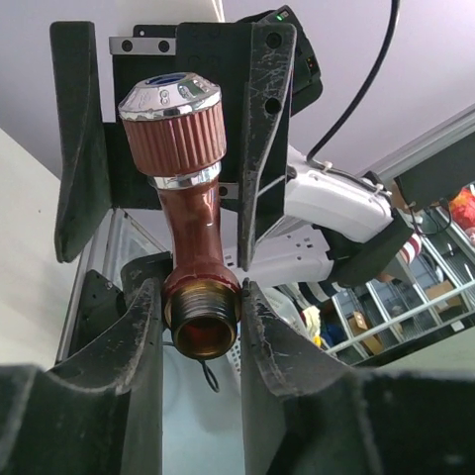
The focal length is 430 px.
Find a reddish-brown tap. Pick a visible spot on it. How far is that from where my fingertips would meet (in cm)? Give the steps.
Where the fingertips would meet: pixel (205, 289), depth: about 14.9 cm
Reddish-brown tap: pixel (171, 108), depth: about 13.4 cm
Forward = object depth - fingertip depth = 13.4 - 14.9 = -1.5 cm
Right of the fingertips: about -1.1 cm
Down from the fingertips: about -5.9 cm
Distance = sqrt(forward^2 + right^2 + down^2) = sqrt((-1.5)^2 + (-1.1)^2 + (-5.9)^2) = 6.2 cm
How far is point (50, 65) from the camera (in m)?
0.650
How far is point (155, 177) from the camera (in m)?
0.149
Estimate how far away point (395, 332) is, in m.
3.998
